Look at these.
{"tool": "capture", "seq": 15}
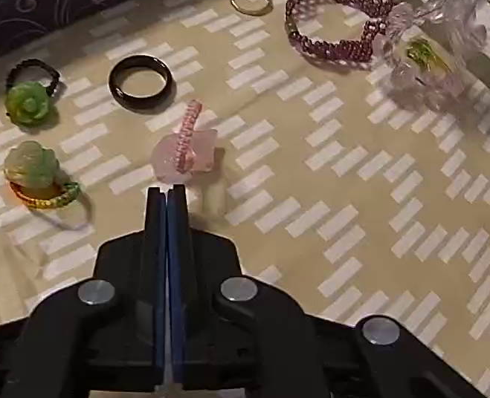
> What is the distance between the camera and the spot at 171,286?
The distance between the lens and the spot at 171,286 is 9.0 cm.
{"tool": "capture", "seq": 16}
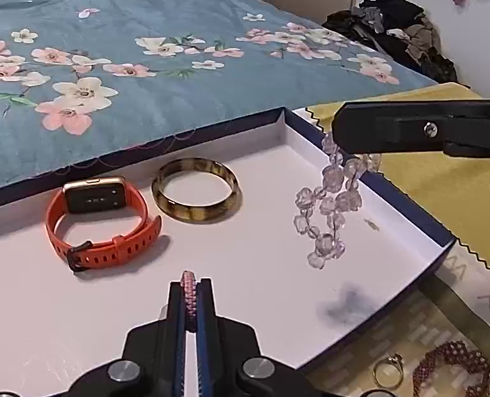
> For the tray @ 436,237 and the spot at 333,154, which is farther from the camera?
For the tray @ 436,237 versus the spot at 333,154, the deeper object is the tray @ 436,237.
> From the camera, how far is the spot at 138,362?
From the viewpoint of this photo, the spot at 138,362 is 8.4 cm away.
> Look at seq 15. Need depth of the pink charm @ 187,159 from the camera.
The depth of the pink charm @ 187,159 is 14.3 cm.
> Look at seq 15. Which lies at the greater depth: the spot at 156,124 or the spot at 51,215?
Of the spot at 156,124 and the spot at 51,215, the one farther from the camera is the spot at 156,124.
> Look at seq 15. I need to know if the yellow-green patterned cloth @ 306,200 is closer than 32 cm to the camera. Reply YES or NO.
YES
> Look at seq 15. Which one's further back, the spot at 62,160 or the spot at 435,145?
Between the spot at 62,160 and the spot at 435,145, the greater distance from the camera belongs to the spot at 435,145.
